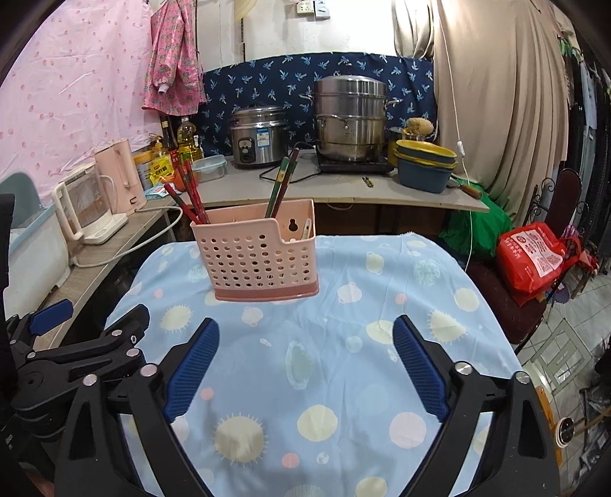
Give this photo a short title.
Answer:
Robot gripper in a home kitchen
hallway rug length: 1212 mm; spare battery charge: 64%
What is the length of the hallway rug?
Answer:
The hallway rug is 1212 mm long.
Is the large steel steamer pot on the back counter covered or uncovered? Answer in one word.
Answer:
Covered
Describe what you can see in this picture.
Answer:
Your black gripper arms with blue pads reach over a table covered in a light blue patterned cloth with a pink basket on it, and there is a counter with pots and kitchenware behind.
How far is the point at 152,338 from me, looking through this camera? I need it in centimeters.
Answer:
31.7 cm.
